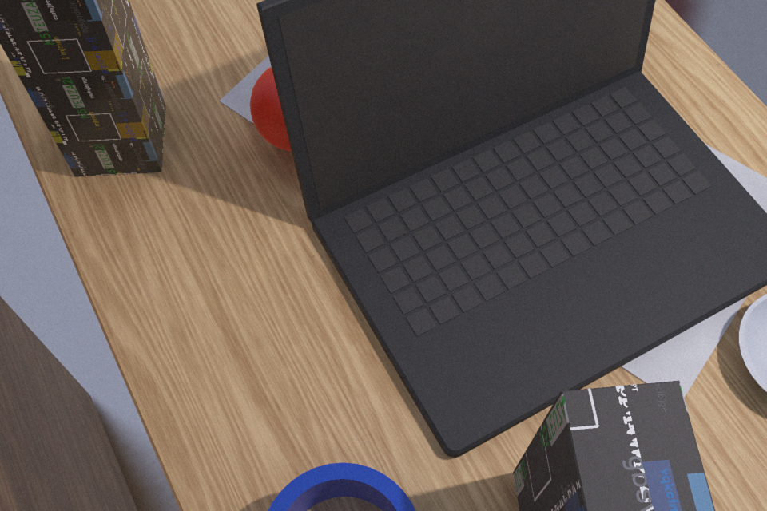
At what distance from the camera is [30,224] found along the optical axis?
1.57 m

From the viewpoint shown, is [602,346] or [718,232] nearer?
[602,346]

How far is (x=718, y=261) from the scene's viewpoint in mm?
622

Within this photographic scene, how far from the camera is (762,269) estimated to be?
2.030 feet

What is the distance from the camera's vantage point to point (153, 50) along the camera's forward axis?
72.8 cm

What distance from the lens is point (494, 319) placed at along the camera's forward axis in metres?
0.60

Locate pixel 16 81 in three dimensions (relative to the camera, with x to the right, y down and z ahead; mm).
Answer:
(-310, -147, 710)

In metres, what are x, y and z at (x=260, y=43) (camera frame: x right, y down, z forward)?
(-0.107, -0.185, 0.733)

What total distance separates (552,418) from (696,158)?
12.68 inches

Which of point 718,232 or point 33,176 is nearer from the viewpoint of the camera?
point 718,232

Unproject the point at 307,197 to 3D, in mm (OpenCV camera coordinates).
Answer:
(-56, -42, 614)

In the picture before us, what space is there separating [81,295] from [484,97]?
3.561ft

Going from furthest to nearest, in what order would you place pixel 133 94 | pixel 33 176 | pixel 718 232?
pixel 33 176 → pixel 718 232 → pixel 133 94

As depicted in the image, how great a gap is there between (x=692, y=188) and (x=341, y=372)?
30.6cm

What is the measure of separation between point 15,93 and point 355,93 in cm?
32.1

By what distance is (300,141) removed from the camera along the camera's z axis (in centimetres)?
57.3

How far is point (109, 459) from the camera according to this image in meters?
1.29

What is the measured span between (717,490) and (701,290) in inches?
5.58

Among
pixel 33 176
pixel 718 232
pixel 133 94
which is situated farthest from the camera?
pixel 33 176

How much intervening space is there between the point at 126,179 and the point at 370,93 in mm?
220

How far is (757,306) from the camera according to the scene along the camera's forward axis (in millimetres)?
593

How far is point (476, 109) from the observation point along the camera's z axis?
25.13 inches

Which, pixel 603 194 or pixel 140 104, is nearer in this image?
pixel 140 104
